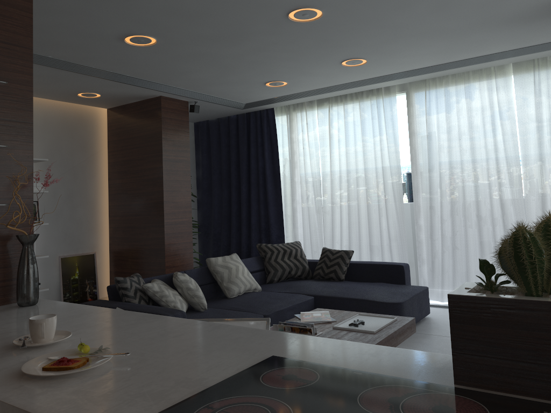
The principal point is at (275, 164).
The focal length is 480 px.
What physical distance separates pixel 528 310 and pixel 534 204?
440 cm

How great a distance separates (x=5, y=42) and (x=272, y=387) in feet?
7.34

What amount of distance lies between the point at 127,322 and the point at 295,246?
3882 mm

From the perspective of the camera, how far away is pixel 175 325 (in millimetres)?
1763

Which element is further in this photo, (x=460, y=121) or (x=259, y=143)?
(x=259, y=143)

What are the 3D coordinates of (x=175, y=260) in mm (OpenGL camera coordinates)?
(-1186, -1140, -5648)

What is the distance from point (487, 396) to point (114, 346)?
43.2 inches

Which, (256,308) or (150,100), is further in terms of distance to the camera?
(150,100)

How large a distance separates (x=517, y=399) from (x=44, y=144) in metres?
5.73

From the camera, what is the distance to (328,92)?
19.3ft

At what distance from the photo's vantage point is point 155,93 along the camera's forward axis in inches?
220

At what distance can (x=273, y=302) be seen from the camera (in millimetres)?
4279

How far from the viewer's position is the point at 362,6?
11.0 ft

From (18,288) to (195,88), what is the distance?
11.6 feet

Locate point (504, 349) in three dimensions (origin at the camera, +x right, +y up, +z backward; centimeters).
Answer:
(50, -40, -104)

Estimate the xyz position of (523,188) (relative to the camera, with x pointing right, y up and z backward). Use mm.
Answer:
(2562, -252, -4904)

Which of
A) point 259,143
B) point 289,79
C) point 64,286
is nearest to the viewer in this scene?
point 289,79

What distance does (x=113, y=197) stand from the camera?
6.11 metres

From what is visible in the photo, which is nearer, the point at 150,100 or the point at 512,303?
the point at 512,303

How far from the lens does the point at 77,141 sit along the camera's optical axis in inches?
237

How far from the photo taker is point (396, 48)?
14.1 ft

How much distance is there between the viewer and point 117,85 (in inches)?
203

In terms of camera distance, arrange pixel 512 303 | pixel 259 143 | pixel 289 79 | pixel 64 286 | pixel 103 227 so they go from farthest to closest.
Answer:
1. pixel 259 143
2. pixel 103 227
3. pixel 64 286
4. pixel 289 79
5. pixel 512 303
